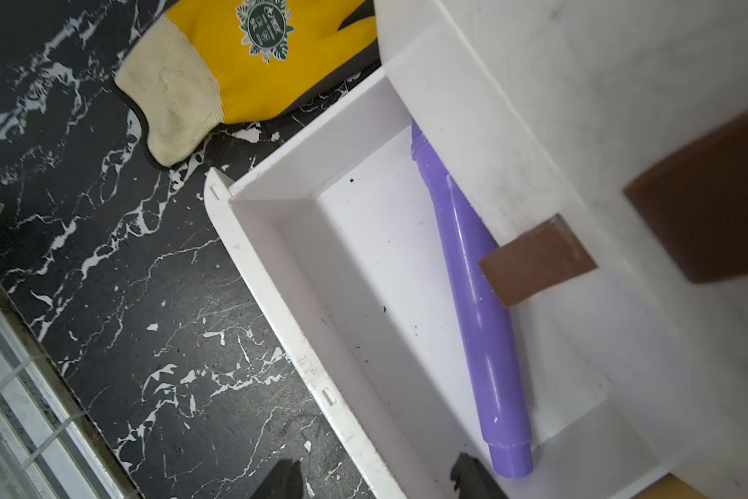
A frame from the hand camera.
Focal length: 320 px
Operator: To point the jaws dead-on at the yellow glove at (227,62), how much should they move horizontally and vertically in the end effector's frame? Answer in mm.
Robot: Left 116 millimeters, up 121 millimeters
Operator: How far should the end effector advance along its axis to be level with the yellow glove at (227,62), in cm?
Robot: ~21.5 centimeters
